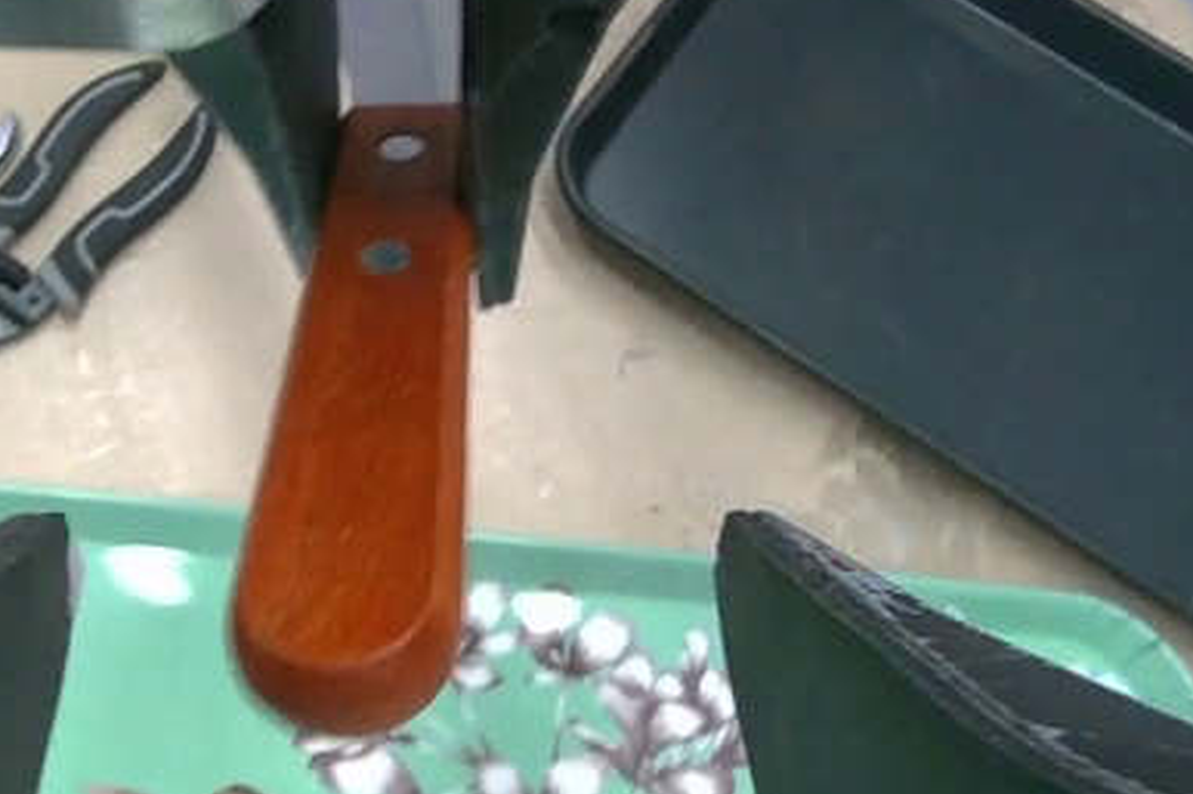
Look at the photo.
To grasp the rust-red handle, what opening width is needed in metres? Number only.

0.024

How far does the rust-red handle lie from the point of view of this shot in metres? Number only.

0.150

